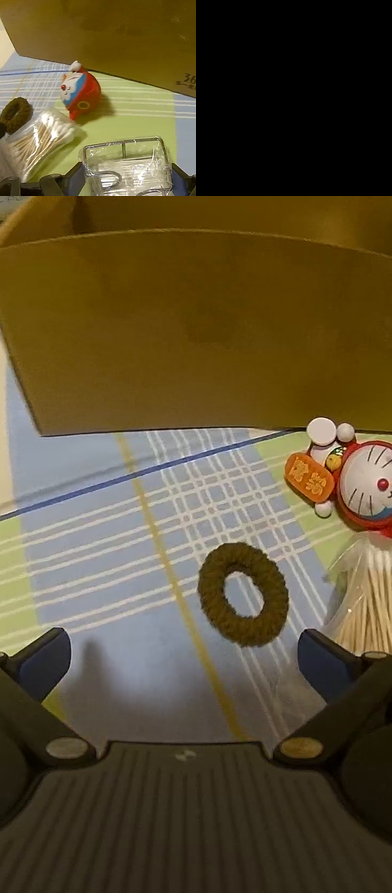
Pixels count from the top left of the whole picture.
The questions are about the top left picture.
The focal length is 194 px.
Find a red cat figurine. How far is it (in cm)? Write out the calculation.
Position in the image: (81, 93)
Endpoints: (60, 98), (96, 79)
Size in pixels = √((96 − 60)² + (98 − 79)²) = 41 px
Actual size ≈ 4.2 cm
Depth = focal length × actual size ÷ size in pixels = 194 × 4.2 ÷ 41 = 19.9 cm
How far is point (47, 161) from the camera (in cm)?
18.7
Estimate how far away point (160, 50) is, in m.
0.188
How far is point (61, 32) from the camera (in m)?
0.218
